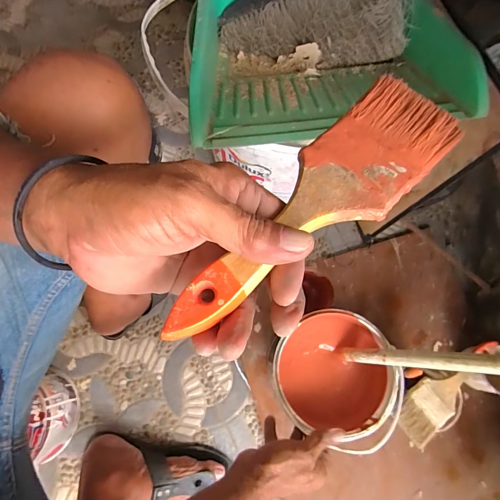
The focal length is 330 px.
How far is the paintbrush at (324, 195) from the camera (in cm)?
18.4
